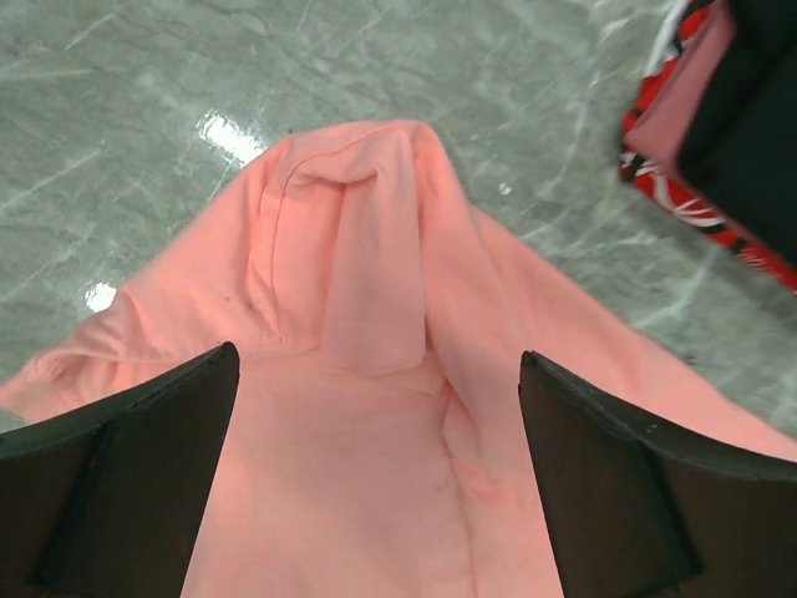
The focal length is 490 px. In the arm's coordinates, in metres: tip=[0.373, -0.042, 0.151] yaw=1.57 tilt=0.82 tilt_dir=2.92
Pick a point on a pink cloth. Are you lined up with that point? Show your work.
Pink cloth: at (660, 130)
Going straight down, the gripper lands at: (337, 315)
Error right in the image ≈ 0.172 m
Error up in the image ≈ 0.102 m
Image right, in the arm's axes = (cos(yaw), sin(yaw)) = (cos(1.57), sin(1.57)) = (0.001, 1.000)
Image up, in the arm's axes = (-sin(yaw), cos(yaw)) = (-1.000, 0.001)
Move = error right × image right + error up × image up = 0.172 × (0.001, 1.000) + 0.102 × (-1.000, 0.001) = (-0.102, 0.172) m
New position = tip + move = (0.373, -0.042) + (-0.102, 0.172) = (0.271, 0.130) m
Length of the move = √((-0.102)² + 0.172²) = 0.200 m
Lined up (within 0.02 m)? 0.200 ≥ 0.02, so no
